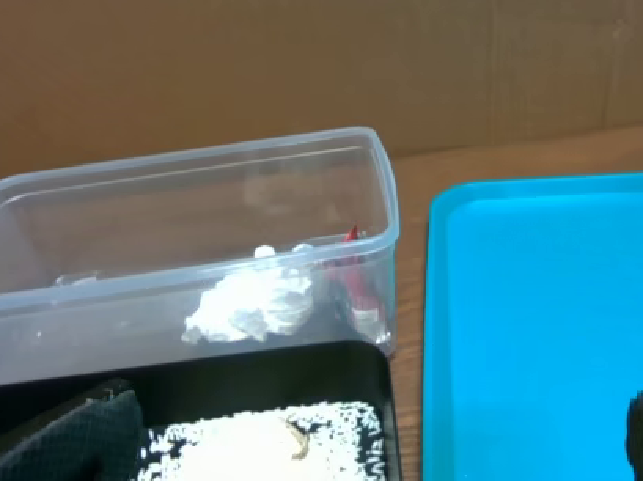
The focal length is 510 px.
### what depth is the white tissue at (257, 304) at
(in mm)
284

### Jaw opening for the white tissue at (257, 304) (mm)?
63

